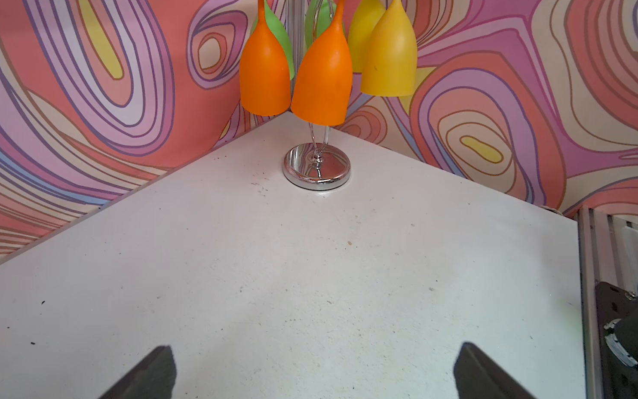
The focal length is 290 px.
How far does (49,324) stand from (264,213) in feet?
1.03

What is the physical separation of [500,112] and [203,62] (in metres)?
0.62

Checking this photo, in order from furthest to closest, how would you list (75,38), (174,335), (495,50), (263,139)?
(263,139), (495,50), (75,38), (174,335)

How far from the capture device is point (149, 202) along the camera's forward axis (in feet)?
1.69

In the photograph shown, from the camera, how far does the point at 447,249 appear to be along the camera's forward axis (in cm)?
48.3

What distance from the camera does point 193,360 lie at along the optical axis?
1.076 ft

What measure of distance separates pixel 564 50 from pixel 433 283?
438 mm

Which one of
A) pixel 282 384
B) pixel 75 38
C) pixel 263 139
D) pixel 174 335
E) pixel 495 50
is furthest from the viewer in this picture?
pixel 263 139

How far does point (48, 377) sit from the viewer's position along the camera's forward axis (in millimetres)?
303

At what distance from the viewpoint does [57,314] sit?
354 millimetres

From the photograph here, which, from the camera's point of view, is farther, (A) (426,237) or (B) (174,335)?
(A) (426,237)

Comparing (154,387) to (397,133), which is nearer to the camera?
(154,387)

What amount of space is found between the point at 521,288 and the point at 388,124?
45.8 cm

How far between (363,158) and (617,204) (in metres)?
0.49

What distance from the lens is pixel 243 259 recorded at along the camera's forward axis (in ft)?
1.44

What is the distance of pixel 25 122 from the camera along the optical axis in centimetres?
40.2

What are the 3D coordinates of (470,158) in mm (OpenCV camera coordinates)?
(352, -89, 683)

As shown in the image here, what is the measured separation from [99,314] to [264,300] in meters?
0.21

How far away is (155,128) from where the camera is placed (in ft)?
1.86

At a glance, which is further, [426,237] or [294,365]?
[426,237]

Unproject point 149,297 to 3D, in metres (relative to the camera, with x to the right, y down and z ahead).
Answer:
(-0.228, 0.123, 0.380)

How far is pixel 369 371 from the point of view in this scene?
33.5 centimetres

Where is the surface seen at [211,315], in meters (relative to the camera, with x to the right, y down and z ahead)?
(-0.139, 0.140, 0.369)
